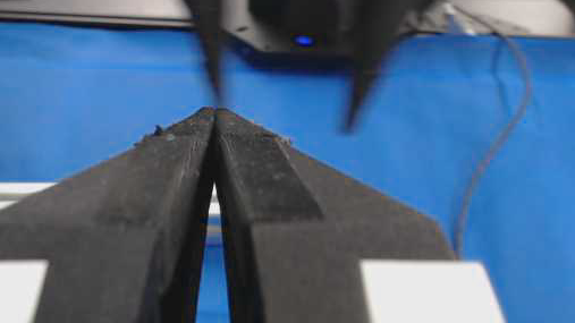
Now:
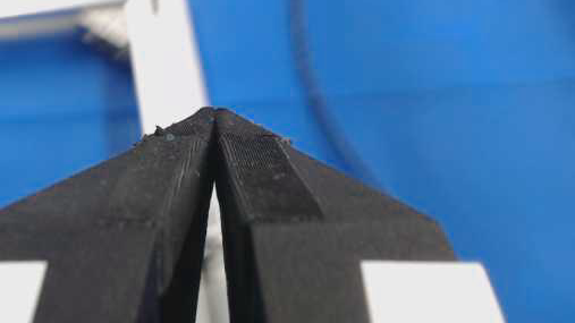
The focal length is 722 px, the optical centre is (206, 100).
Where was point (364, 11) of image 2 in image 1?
[519, 255]
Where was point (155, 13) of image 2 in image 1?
hidden
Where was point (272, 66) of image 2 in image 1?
hidden
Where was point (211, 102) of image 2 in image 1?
hidden
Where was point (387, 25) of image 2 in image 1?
[541, 270]
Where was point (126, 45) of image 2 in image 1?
hidden
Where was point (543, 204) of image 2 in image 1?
out of view
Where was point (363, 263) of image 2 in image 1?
on the gripper
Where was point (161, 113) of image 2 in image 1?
out of view
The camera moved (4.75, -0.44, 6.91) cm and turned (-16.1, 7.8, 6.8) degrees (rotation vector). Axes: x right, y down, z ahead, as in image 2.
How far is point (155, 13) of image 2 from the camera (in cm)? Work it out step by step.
Same point in image 1: hidden, so can't triangulate
Depth ≈ 41.0 cm
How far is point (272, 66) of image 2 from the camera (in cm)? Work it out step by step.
Same point in image 1: hidden, so can't triangulate
Depth ≈ 41.8 cm
